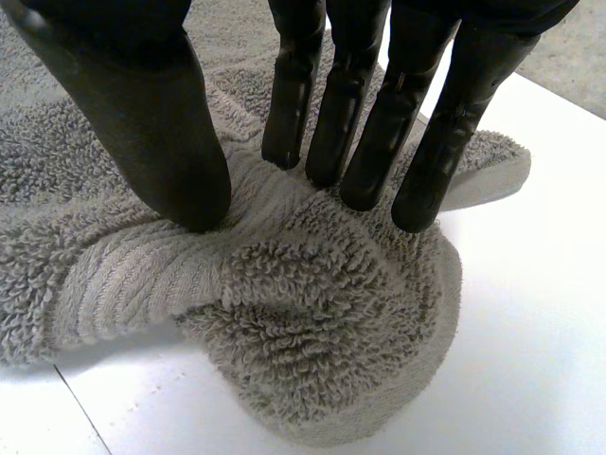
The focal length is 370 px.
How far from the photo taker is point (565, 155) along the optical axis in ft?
1.14

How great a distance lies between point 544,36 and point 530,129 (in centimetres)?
15.6

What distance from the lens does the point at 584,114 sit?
423mm

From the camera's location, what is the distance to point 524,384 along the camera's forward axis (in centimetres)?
19.6

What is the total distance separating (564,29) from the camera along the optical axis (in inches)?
16.60

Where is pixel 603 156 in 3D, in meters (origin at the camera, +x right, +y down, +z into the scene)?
(0.299, -0.066, 0.364)

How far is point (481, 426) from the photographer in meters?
0.18

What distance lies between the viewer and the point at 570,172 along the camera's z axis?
33.0 cm

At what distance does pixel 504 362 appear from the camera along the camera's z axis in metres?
0.20

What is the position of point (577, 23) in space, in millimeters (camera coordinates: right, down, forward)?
(310, -224, 413)

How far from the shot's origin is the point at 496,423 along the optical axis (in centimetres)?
18.4

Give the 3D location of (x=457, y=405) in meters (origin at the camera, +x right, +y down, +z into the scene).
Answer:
(0.080, 0.091, 0.186)

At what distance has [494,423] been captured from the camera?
0.603ft
